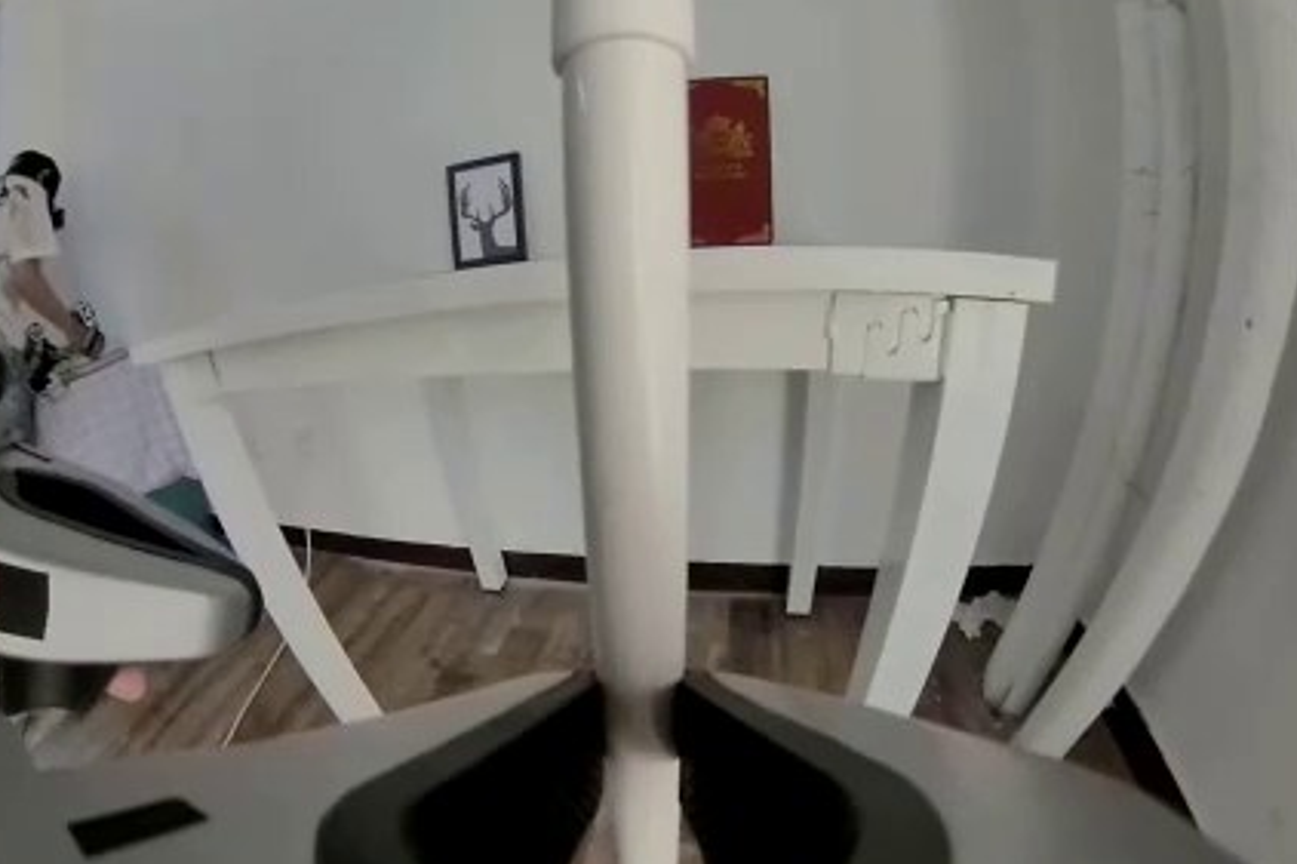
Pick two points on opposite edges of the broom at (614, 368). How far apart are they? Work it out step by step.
Actual size ≈ 2.3 cm
Opposite edges: (573, 368), (689, 368)
Size in pixels = 689 − 573 = 116 px
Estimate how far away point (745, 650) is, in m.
0.903
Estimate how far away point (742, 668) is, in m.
0.861
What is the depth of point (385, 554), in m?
1.219
